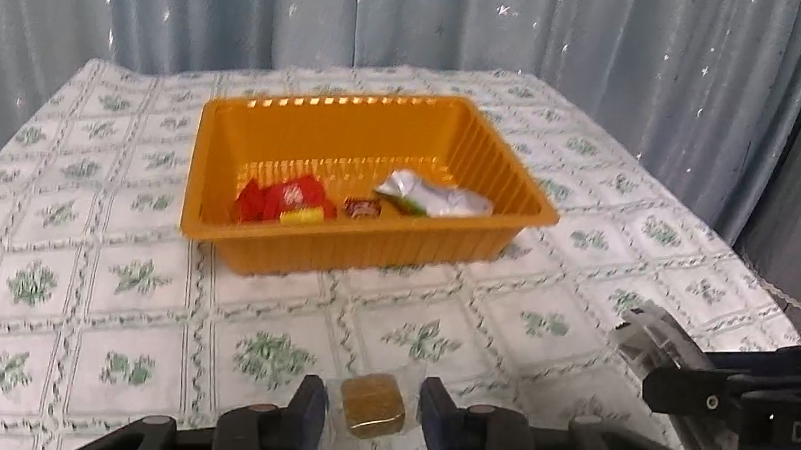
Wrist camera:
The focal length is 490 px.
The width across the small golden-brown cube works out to 0.8 inches.
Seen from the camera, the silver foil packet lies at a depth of 16.3 inches.
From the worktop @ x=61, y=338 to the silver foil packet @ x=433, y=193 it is 12.6 inches.
